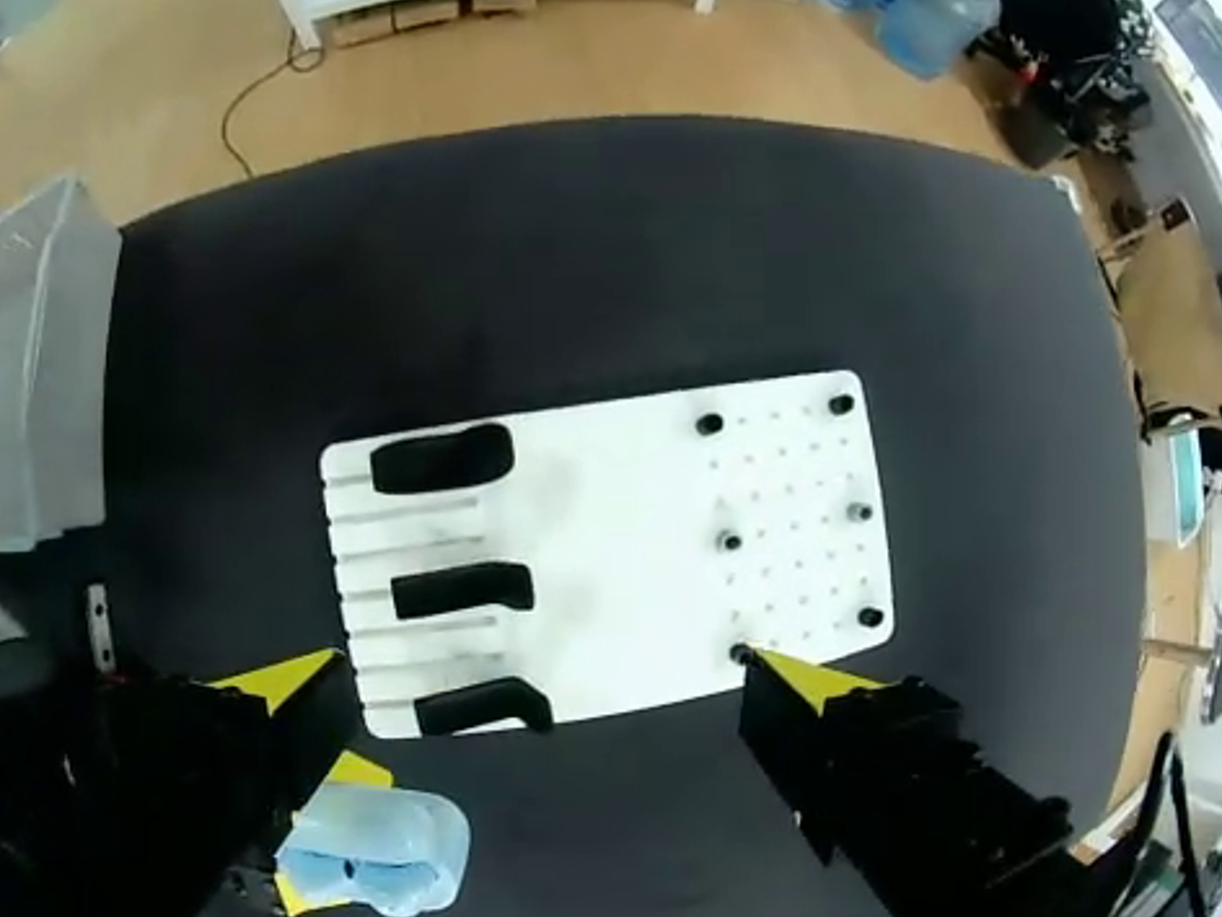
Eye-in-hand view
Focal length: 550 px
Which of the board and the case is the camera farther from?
the board

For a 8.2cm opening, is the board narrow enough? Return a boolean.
false

